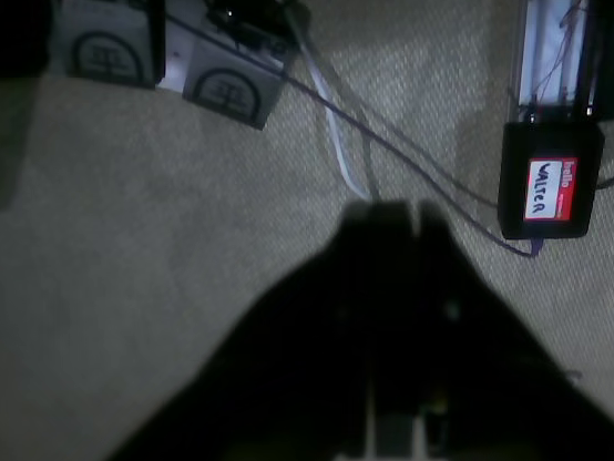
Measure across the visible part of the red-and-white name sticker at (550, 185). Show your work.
Real span: about 5.8 cm
Endpoints: (547, 222), (554, 158)
Span in the image = sqrt((554 - 547)^2 + (222 - 158)^2) = 64 px
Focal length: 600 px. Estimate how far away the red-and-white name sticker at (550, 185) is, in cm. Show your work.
Depth = focal length * real span / span in the image = 600 * 5.8 / 64 = 54.4 cm
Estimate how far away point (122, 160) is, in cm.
62.8
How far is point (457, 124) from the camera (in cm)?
60.9
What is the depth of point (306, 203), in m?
0.647
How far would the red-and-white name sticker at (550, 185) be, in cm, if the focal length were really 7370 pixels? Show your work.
Depth = focal length * real span / span in the image = 7370 * 5.8 / 64 = 667.9 cm
